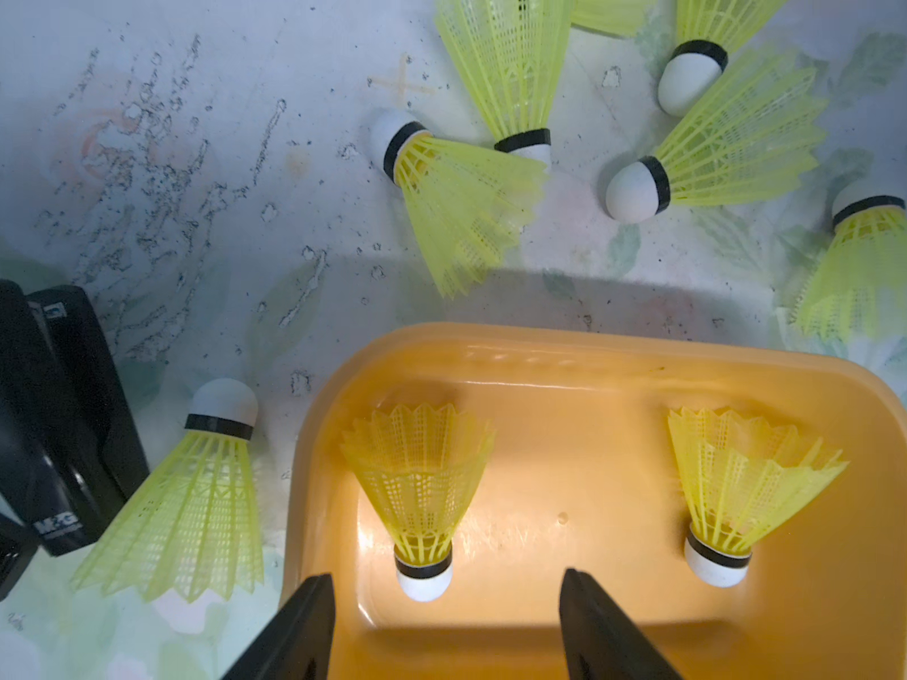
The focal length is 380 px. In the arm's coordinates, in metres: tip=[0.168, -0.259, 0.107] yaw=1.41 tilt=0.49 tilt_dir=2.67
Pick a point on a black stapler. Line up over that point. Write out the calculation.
Black stapler: pixel (31, 400)
Spot straight below the gripper: (425, 496)
Offset right in the image ~ -0.144 m
Offset up in the image ~ 0.038 m
Image right, in the arm's axes = (cos(yaw), sin(yaw)) = (cos(1.41), sin(1.41)) = (0.160, 0.987)
Image up, in the arm's axes = (-sin(yaw), cos(yaw)) = (-0.987, 0.160)
Move = offset right * image right + offset up * image up = -0.144 * (0.160, 0.987) + 0.038 * (-0.987, 0.160) = (-0.061, -0.136) m
New position = tip + move = (0.168, -0.259) + (-0.061, -0.136) = (0.107, -0.395) m
Distance to move = sqrt((-0.061)**2 + (-0.136)**2) = 0.149 m
Lined up before moving (within 0.02 m)? 0.149 >= 0.02, so no
